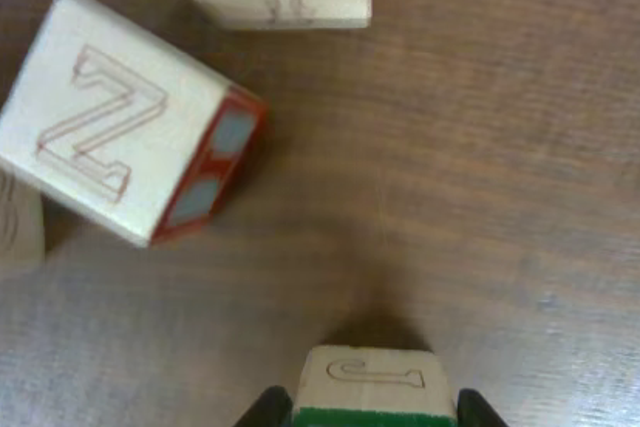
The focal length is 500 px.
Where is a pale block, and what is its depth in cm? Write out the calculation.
Location: (124, 130)
Edges: (74, 209), (168, 45)
Size in pixels = sqrt((168 - 74)^2 + (209 - 45)^2) = 189 px
Actual size ≈ 3.1 cm
Distance = focal length * actual size / size in pixels = 500 * 3.1 / 189 = 8.2 cm
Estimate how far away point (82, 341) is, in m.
0.117
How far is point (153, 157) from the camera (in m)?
0.081
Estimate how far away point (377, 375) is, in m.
0.092
